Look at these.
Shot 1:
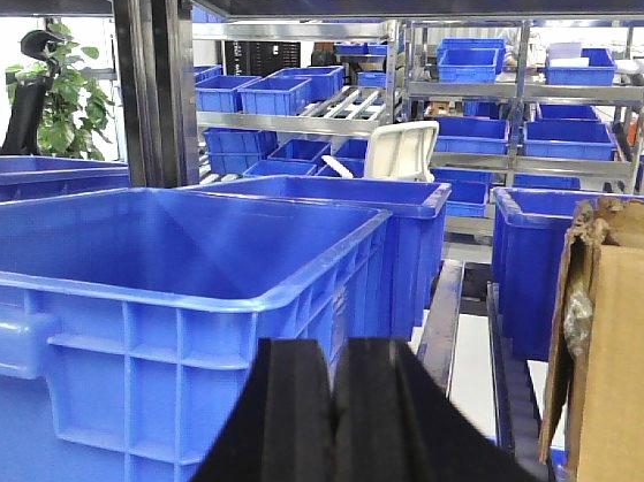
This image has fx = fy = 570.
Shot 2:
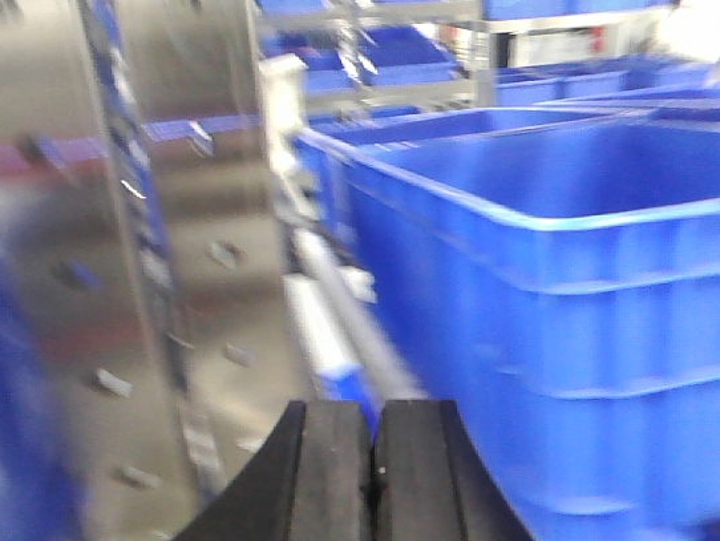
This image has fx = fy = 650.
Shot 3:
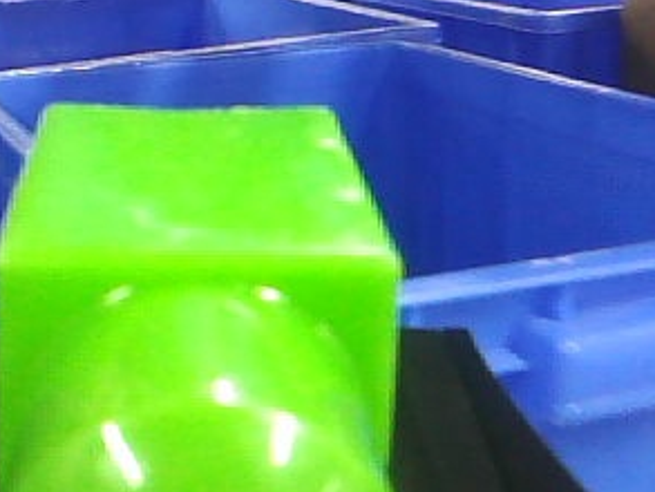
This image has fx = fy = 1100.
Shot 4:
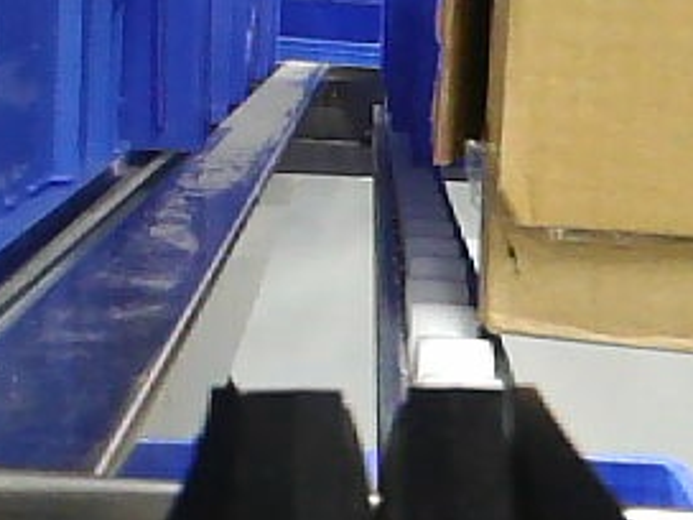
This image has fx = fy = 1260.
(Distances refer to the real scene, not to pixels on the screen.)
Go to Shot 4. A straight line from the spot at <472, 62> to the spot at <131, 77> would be 0.278 m long.
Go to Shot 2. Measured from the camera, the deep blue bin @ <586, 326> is 0.283 m away.
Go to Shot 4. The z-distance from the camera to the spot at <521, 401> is 0.110 m.
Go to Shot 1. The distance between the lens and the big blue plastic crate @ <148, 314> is 0.261 m.
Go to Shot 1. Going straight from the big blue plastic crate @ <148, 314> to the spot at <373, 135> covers 2.025 m.
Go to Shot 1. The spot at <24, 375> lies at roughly 0.273 m from the camera.
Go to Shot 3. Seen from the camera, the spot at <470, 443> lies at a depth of 0.107 m.
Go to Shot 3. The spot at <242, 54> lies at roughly 0.719 m from the camera.
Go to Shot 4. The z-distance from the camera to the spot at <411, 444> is 0.102 m.
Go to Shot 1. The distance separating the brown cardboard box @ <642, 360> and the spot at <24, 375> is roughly 0.317 m.
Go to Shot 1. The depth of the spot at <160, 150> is 0.970 m.
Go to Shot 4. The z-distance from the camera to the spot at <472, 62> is 0.406 m.
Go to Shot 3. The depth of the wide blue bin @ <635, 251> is 0.366 m.
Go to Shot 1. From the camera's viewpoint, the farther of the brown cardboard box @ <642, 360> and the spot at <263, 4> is the spot at <263, 4>.
